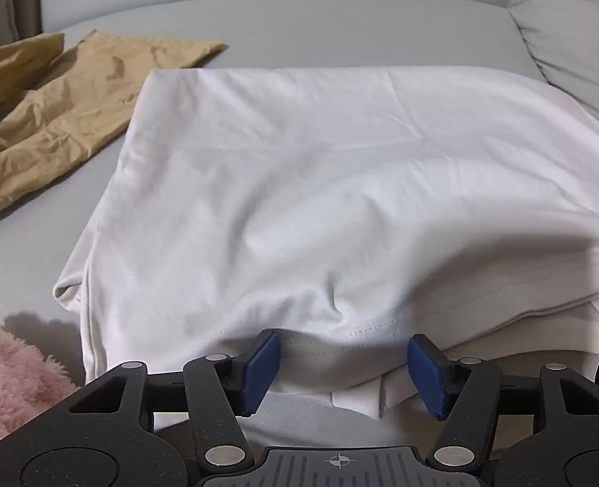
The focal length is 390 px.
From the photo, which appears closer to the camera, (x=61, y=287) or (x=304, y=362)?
(x=304, y=362)

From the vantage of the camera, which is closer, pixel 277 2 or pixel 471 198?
pixel 471 198

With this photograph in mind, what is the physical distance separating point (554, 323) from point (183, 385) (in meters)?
0.177

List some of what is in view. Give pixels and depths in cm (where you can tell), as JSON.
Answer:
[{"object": "white T-shirt", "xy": [336, 198], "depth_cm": 20.8}, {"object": "crumpled tan garment", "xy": [8, 109]}, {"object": "grey sofa seat", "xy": [284, 36], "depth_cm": 42.1}]

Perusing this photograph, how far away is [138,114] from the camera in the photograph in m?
0.250

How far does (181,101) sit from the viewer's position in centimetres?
27.0

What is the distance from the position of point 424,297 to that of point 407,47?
0.346 m

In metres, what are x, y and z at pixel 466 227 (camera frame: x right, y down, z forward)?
(0.087, -0.009, 0.191)

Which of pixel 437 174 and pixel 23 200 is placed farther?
pixel 23 200

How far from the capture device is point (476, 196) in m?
0.209

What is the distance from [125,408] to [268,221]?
0.451 feet

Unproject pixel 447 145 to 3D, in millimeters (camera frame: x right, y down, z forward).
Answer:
(100, -69, 249)

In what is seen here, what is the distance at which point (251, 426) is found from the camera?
0.159m

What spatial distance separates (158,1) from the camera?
571mm

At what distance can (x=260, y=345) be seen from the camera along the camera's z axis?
126mm

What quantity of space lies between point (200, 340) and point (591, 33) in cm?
59.0

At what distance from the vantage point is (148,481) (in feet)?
0.174

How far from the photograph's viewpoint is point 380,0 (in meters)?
0.495
